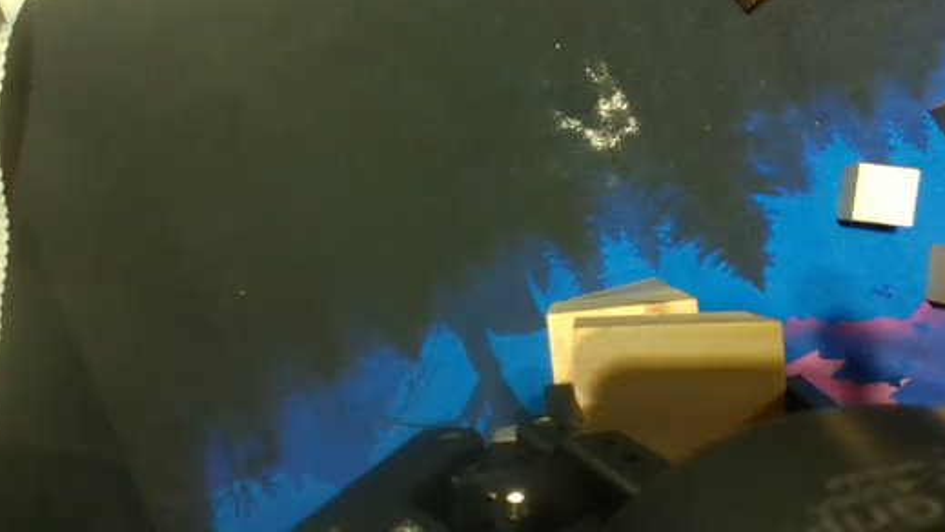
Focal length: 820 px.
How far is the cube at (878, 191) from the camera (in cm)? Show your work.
Physical size ≈ 3.0 cm
Edge pixels: (875, 223), (882, 164)
Size in the image = √((882 − 875)² + (223 − 164)²) = 59 px
Depth = focal length × physical size ÷ size in the image = 820 × 3.0 ÷ 59 = 41.7 cm
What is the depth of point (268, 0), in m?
0.471
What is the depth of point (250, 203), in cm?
47.0
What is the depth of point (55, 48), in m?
0.479
